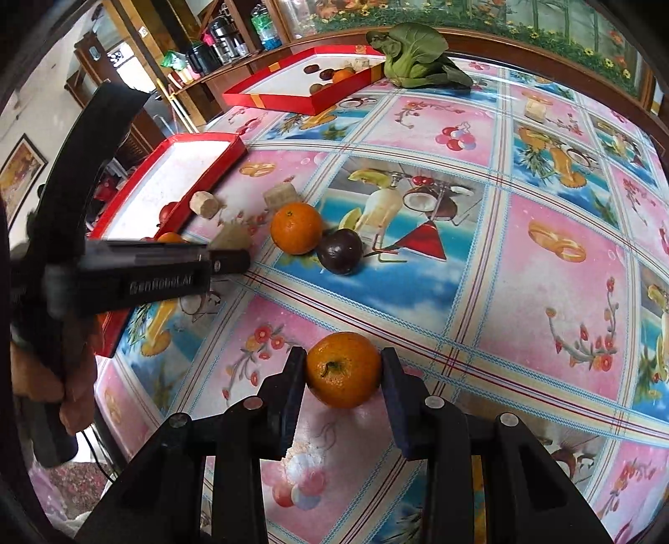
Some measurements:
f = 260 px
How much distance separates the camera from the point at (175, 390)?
Roughly 156 mm.
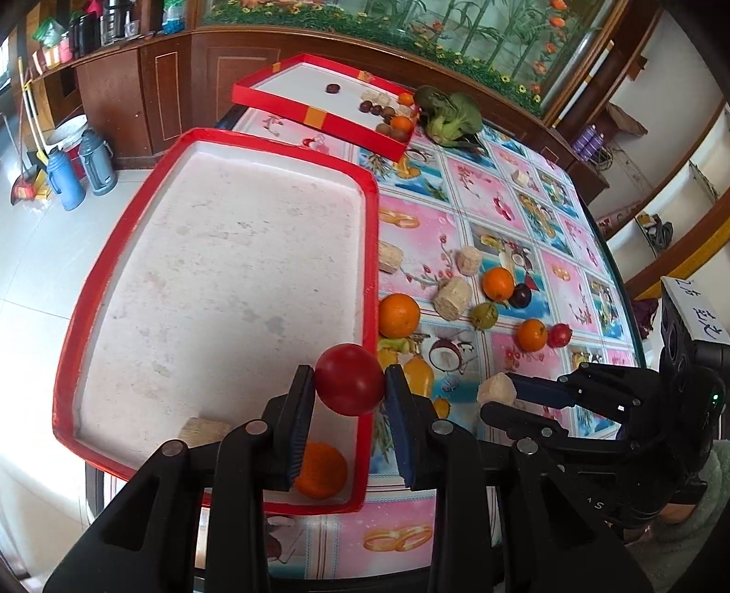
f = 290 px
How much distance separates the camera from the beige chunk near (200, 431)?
Roughly 121 mm.
